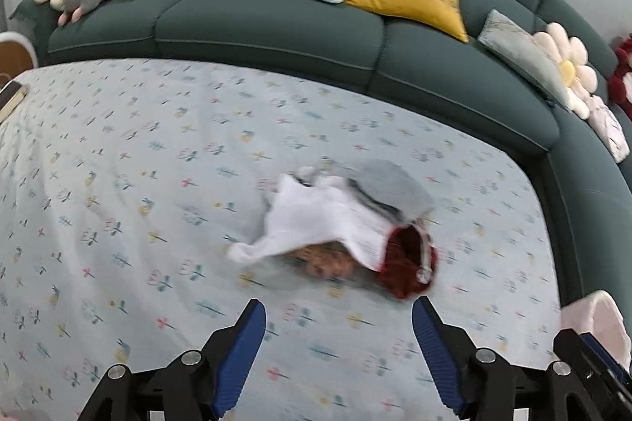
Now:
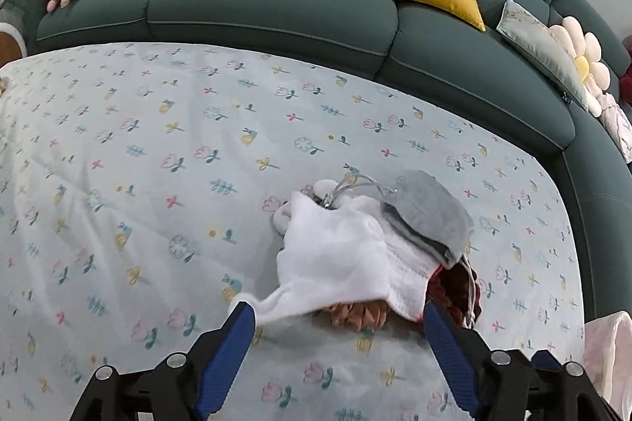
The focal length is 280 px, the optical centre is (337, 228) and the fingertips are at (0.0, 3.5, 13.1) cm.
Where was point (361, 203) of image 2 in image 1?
[331, 180]
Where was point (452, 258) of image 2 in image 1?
[405, 219]
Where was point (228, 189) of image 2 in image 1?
[231, 173]
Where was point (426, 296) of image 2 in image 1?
[385, 251]
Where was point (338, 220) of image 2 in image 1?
[312, 192]
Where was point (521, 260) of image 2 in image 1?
[484, 236]
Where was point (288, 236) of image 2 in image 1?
[275, 204]
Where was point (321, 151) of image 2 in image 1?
[305, 146]
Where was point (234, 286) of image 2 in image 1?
[232, 242]
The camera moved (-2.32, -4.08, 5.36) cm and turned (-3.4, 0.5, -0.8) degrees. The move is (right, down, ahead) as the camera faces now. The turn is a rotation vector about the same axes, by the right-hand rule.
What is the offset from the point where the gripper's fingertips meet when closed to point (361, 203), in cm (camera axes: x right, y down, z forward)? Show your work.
Match in image 1: (331, 180)
Lens distortion: small
Corrected for the turn = (331, 180) rotated by (3.4, -0.5, 0.8) degrees = (329, 163)
Parallax in y = 163 - 203 = -40 px
Pixels from centre = 163 - 228 = -65 px
Depth = (focal length * move down - pixels from centre * move ahead) / parallax = (280 * (-4.08) - (-65) * 5.36) / (-40) = (-1142.4 - (-348.4)) / (-40) = -794 / (-40) = 19.9 cm
Right of the camera = (x - centre x) * depth / focal length = (361 - 337) * 19.9 / 280 = 1.7 cm
Down from the camera = (y - centre y) * depth / focal length = (203 - 228) * 19.9 / 280 = -1.8 cm
From the fingertips = (right, down, depth) - fingertips = (1.7, -1.8, 19.9) - (0.0, 3.5, 13.1) = (1.7, -5.3, 6.8) cm
Between the fingers? no
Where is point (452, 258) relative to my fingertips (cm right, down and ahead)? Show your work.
Match in image 1: (405, 219)
Lens distortion: small
Corrected for the turn = (405, 219) rotated by (3.4, -0.5, 0.8) degrees = (403, 203)
Parallax in y = 203 - 258 = -55 px
Pixels from centre = 203 - 228 = -25 px
Depth = (focal length * move down - pixels from centre * move ahead) / parallax = (280 * (-4.08) - (-25) * 5.36) / (-55) = (-1142.4 - (-134)) / (-55) = -1008.4 / (-55) = 18.3 cm
Right of the camera ~ 8.1 cm
Down from the camera ~ 2.1 cm
From the fingertips = (right, down, depth) - fingertips = (8.1, 2.1, 18.3) - (0.0, 3.5, 13.1) = (8.1, -1.4, 5.2) cm
Between the fingers? no
